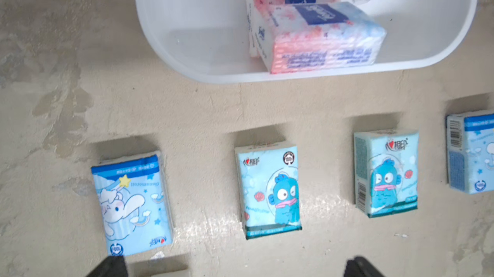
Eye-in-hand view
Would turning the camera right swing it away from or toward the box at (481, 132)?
toward
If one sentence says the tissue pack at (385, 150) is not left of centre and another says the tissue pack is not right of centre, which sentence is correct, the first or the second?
the first
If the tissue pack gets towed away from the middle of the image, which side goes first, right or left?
right
